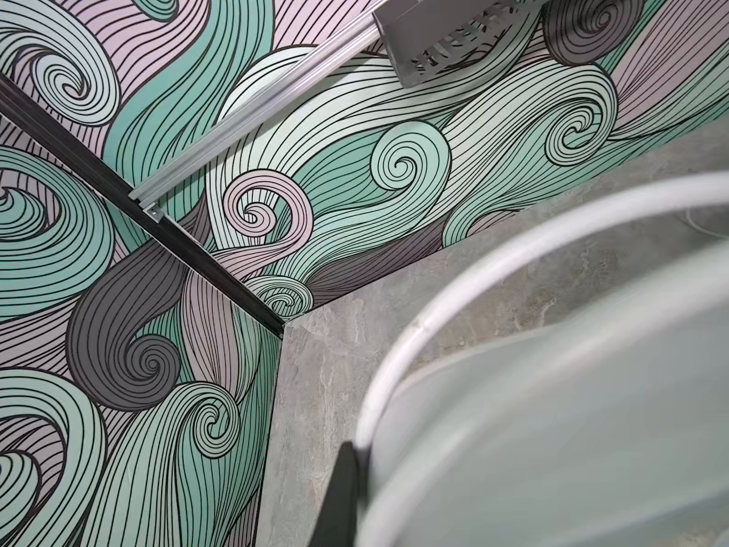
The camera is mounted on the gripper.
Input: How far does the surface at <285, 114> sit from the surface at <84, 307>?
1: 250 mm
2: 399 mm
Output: 2
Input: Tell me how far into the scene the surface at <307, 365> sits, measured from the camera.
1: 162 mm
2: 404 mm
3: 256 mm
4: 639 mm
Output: 4
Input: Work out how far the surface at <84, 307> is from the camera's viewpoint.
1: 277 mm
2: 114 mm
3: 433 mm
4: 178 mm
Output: 3
